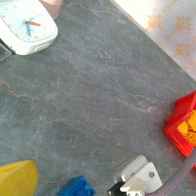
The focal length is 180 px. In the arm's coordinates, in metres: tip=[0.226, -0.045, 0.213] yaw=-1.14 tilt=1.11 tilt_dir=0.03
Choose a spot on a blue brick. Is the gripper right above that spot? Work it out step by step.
Blue brick: pixel (78, 193)
Going straight down, the gripper lands at: (32, 189)
Offset right in the picture ≈ 0.048 m
Offset up in the picture ≈ -0.005 m
Picture right, in the arm's axes = (cos(yaw), sin(yaw)) = (cos(-1.14), sin(-1.14)) = (0.418, -0.909)
Picture up, in the arm's axes = (-sin(yaw), cos(yaw)) = (0.909, 0.418)
Move = offset right * picture right + offset up * picture up = 0.048 * (0.418, -0.909) + (-0.005) * (0.909, 0.418) = (0.016, -0.046) m
New position = tip + move = (0.226, -0.045) + (0.016, -0.046) = (0.242, -0.091) m
Length of the move = sqrt(0.016^2 + (-0.046)^2) = 0.049 m
Lined up (within 0.02 m)? 0.049 >= 0.02, so no
